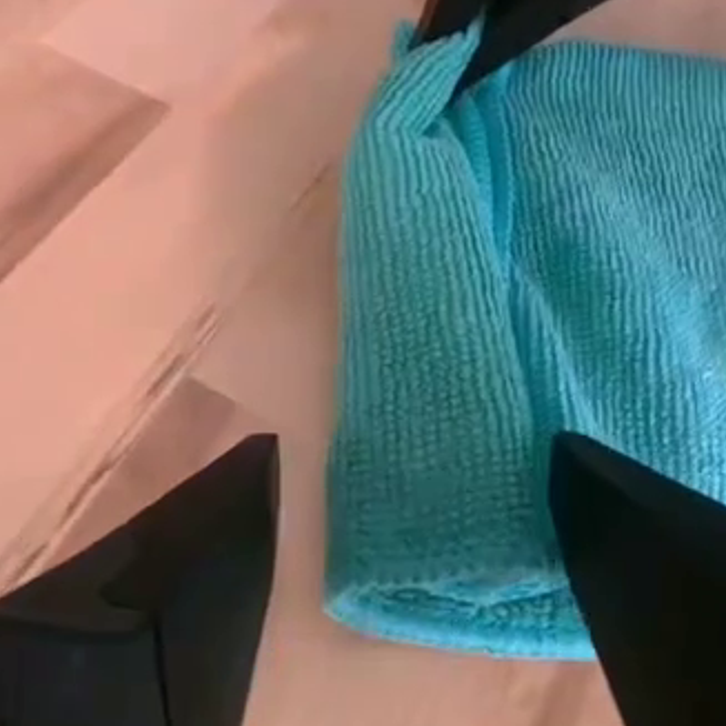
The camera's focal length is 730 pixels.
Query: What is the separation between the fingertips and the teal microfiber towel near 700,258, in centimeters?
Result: 9.1
